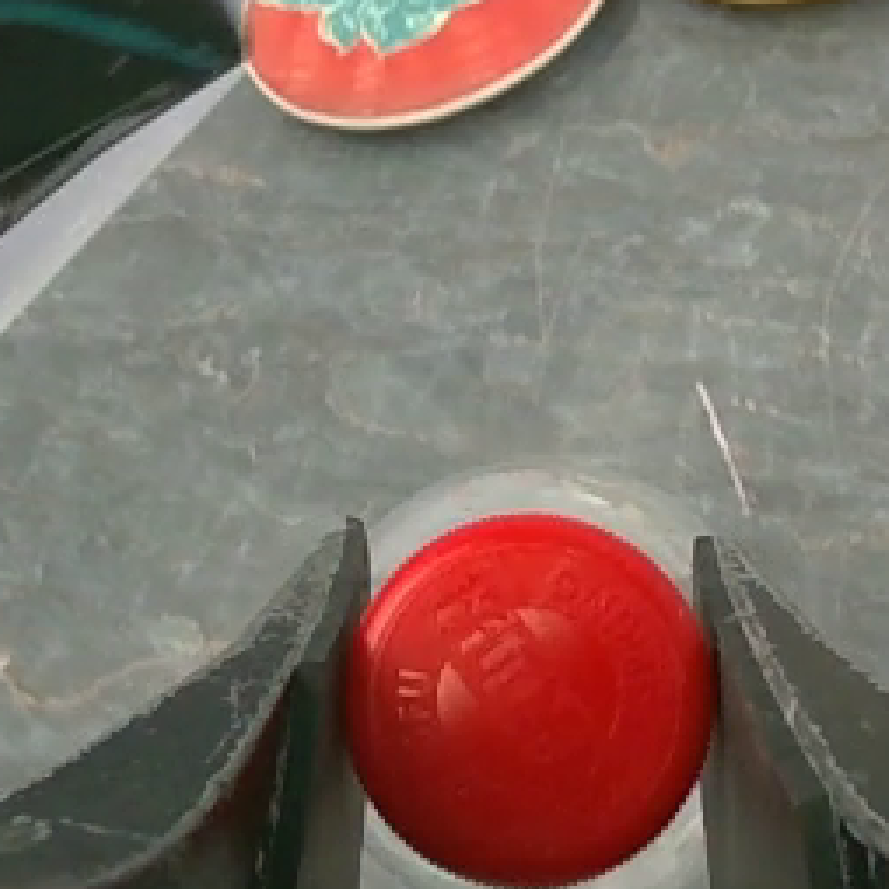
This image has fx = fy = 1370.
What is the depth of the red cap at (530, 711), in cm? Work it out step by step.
Actual size: about 3.1 cm
Endpoints: (530, 512), (530, 887)
Apparent size = 887 - 512 = 375 px
Depth = focal length * actual size / apparent size = 1370 * 3.1 / 375 = 11.3 cm
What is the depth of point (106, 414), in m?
0.665
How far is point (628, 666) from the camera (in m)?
0.113
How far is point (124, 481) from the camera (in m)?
0.640
